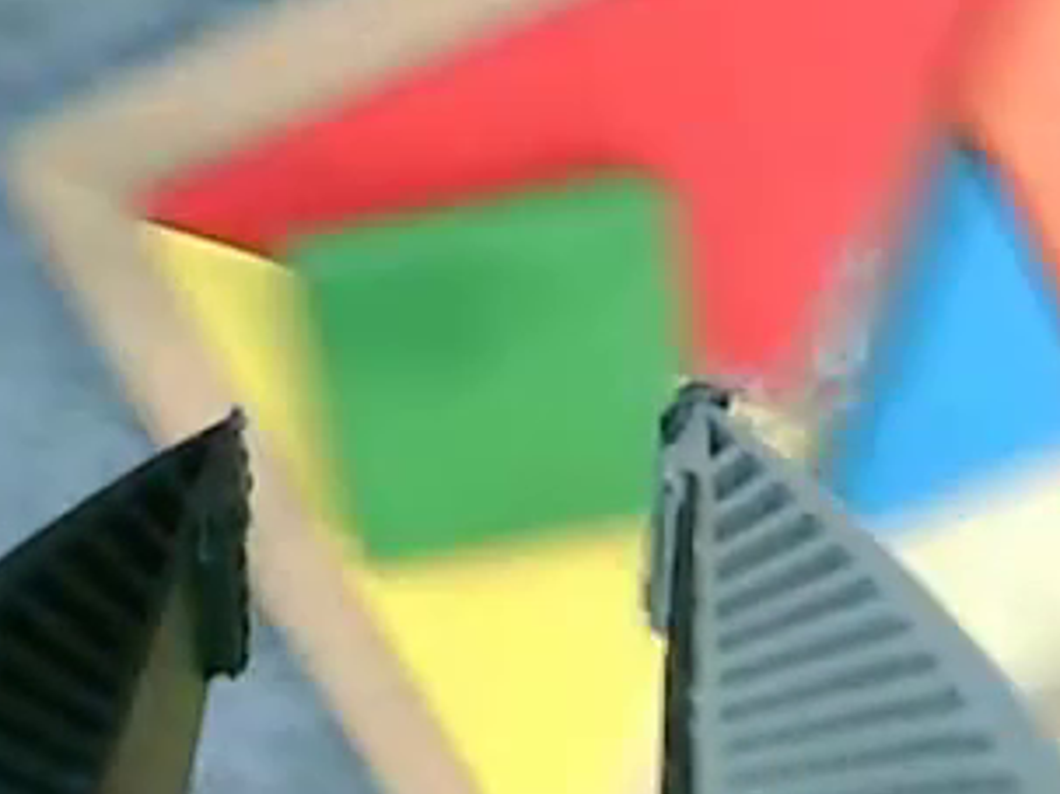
Given a maximum jaw aperture of 6.6 cm, is the green square narrow enough to be grasped between the jaws?
A) Yes B) No
A
In the image, does the light blue triangle near (984, 383) appear up or down from the yellow triangle near (533, 655)?
A) up B) down
A
Tell me which way the light blue triangle near (984, 383) should move sideways to be centred in the frame.
A) left B) right
A
To get to the light blue triangle near (984, 383), must the green square move right or left in the picture?
A) left B) right
B
To put the yellow triangle near (533, 655) where the light blue triangle near (984, 383) is, should it go right or left in the photo?
A) right B) left
A
Which way in the image, up or down, should the robot move the green square to put it at the yellow triangle near (533, 655)?
A) down B) up
A
